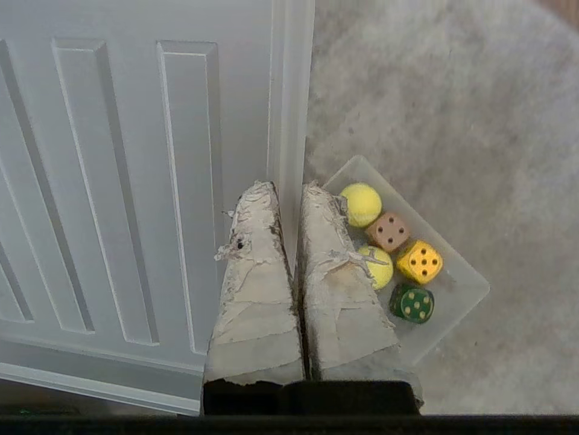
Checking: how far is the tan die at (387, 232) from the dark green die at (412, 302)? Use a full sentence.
The straight-line distance between the tan die at (387, 232) and the dark green die at (412, 302) is 10.7 centimetres.
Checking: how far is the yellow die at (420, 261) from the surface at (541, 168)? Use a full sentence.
The straight-line distance between the yellow die at (420, 261) and the surface at (541, 168) is 26.9 centimetres.
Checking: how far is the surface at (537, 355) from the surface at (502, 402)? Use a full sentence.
The straight-line distance between the surface at (537, 355) and the surface at (502, 402) is 9.1 centimetres.
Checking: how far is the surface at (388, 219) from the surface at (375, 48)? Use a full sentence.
The straight-line distance between the surface at (388, 219) and the surface at (375, 48) is 30.3 centimetres.
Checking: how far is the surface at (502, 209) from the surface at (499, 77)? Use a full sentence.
The straight-line distance between the surface at (502, 209) and the surface at (499, 77) is 22.2 centimetres.
